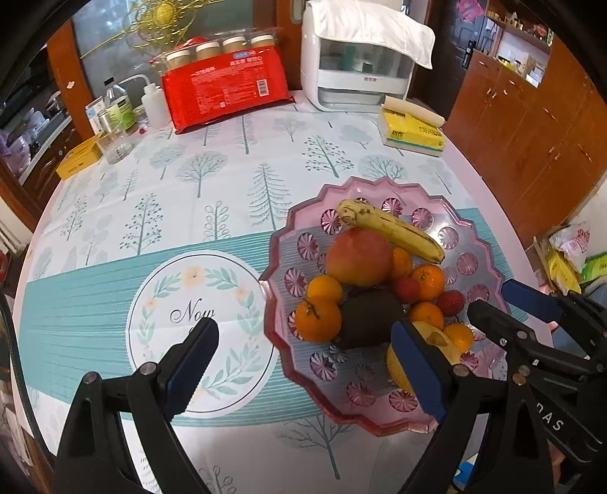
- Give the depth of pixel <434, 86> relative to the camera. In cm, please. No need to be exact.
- Around 200 cm.
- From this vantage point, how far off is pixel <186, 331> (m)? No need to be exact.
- About 0.24 m.
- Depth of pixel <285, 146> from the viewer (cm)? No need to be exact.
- Around 40 cm.
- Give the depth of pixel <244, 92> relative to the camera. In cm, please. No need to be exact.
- Estimated at 42 cm.
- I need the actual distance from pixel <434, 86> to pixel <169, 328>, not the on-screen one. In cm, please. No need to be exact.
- It comes to 342 cm.
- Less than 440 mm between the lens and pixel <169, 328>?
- yes
